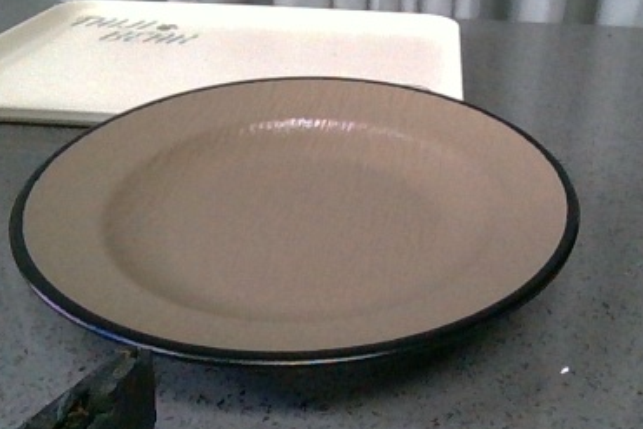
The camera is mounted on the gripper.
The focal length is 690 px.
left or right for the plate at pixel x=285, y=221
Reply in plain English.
Left, that's it.

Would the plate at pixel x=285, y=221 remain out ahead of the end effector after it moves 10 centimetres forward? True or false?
true

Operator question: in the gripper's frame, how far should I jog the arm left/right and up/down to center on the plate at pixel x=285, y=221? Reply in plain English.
Move 4.4 centimetres left and 8.8 centimetres down.

